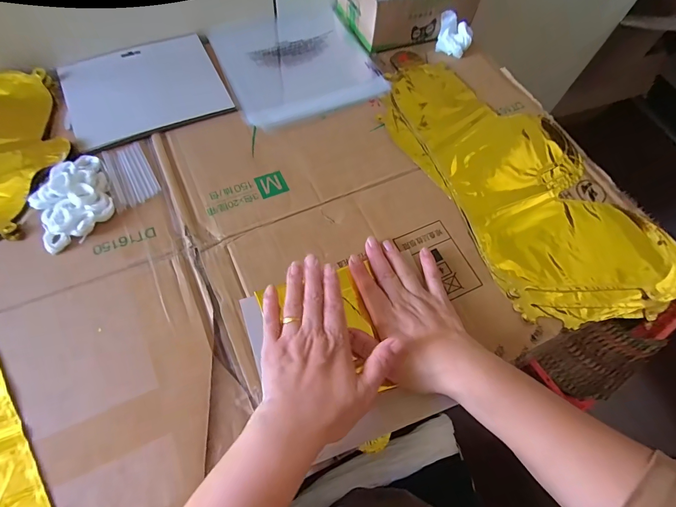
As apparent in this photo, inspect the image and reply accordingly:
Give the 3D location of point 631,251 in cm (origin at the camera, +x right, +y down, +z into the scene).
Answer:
(34.6, -0.1, 41.5)

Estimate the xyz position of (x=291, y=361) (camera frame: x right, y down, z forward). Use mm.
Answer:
(-38, 88, 281)

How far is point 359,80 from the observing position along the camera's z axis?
516 mm

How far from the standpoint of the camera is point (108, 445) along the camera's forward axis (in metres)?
0.294

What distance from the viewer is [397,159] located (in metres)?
0.452

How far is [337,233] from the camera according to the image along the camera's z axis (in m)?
0.401

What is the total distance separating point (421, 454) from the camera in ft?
1.593

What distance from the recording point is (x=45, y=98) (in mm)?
467

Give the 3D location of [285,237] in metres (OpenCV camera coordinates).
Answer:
(-0.060, -0.017, 0.394)

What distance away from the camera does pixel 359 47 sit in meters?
0.549

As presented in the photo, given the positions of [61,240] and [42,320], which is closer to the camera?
[42,320]

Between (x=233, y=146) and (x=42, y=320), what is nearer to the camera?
(x=42, y=320)

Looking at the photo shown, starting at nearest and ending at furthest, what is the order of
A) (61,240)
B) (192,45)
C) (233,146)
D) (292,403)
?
(292,403), (61,240), (233,146), (192,45)

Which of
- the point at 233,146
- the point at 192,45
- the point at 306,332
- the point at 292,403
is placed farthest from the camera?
the point at 192,45

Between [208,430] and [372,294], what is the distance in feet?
0.641

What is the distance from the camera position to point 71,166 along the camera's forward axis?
0.401 meters

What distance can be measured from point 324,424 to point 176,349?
0.550ft

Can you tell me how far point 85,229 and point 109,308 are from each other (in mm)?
94

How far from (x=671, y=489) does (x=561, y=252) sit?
241 mm

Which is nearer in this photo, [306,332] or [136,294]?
[306,332]

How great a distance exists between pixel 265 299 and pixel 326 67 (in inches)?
14.82

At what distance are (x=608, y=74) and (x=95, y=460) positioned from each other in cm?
217.3

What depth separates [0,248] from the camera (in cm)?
36.7
